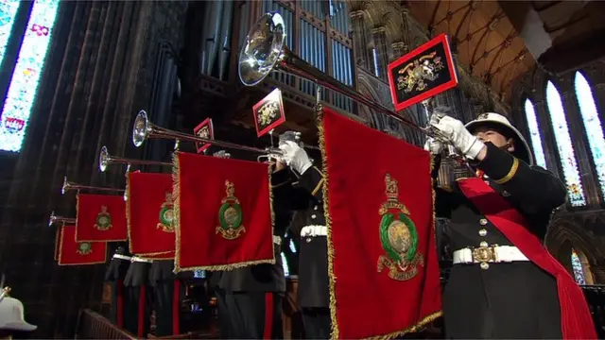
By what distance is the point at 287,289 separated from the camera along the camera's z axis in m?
3.59

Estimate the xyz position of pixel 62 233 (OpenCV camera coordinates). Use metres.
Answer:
(-3.45, 0.92, 4.49)

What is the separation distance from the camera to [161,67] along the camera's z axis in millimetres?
6445

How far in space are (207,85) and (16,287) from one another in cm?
401

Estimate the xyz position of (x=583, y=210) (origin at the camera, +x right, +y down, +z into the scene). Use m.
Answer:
(11.24, 1.61, 12.46)

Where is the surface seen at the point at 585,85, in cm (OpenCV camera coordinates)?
(1139, -340, 1254)

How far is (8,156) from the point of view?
5.00 metres

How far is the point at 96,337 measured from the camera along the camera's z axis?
3.65 m

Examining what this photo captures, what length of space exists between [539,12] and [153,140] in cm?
617

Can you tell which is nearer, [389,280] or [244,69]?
[389,280]

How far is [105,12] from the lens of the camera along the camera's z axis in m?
6.15

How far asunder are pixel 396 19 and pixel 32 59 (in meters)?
11.7

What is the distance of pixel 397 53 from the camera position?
39.7ft

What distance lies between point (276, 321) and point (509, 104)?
15.5m

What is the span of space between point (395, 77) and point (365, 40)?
1035 cm

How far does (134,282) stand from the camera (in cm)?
379

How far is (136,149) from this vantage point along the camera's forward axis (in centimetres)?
562

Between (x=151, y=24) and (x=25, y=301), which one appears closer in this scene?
(x=25, y=301)

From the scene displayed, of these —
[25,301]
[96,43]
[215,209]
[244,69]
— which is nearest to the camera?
[244,69]

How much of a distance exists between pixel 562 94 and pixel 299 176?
52.2 ft

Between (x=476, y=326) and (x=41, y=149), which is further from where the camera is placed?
(x=41, y=149)

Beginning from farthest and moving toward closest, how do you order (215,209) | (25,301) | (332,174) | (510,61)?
(510,61) → (25,301) → (215,209) → (332,174)

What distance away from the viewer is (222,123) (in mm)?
5379
